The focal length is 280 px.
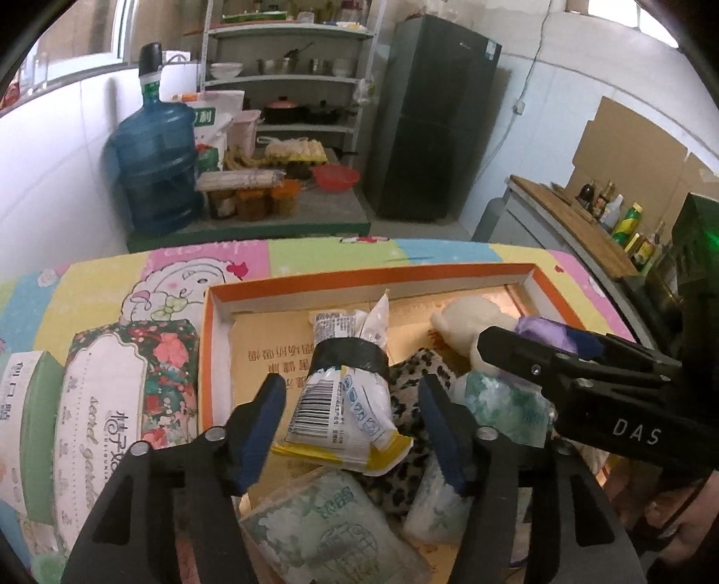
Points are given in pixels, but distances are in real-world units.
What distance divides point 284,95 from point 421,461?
2045 millimetres

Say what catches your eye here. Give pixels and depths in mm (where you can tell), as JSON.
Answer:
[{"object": "blue water jug", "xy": [157, 165]}, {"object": "dark fridge", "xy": [436, 121], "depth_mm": 1377}, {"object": "orange-rimmed cardboard tray", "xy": [369, 275], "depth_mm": 191}, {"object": "shelf rack", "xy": [287, 81]}, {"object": "leopard-print cloth", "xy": [414, 382]}]

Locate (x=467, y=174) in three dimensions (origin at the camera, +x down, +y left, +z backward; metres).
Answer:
(-0.967, -0.817, -1.737)

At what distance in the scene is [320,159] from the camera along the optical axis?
1097 mm

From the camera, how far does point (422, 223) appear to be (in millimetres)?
1963

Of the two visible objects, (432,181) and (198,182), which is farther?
(432,181)

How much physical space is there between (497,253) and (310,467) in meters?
0.30

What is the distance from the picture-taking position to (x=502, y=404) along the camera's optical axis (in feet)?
0.33

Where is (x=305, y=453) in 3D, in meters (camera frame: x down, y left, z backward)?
(0.061, 0.021, -0.103)

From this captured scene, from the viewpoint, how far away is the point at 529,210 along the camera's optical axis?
0.84m

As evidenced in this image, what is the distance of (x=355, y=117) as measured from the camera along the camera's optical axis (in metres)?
1.44

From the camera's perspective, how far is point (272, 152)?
3.374 feet

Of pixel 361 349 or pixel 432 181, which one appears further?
pixel 432 181

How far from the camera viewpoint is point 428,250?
10.85 inches

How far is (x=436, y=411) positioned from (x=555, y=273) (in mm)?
339

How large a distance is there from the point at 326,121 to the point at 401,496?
187.8 cm

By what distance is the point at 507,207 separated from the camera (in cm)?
96.0

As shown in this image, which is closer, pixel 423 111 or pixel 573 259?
pixel 573 259
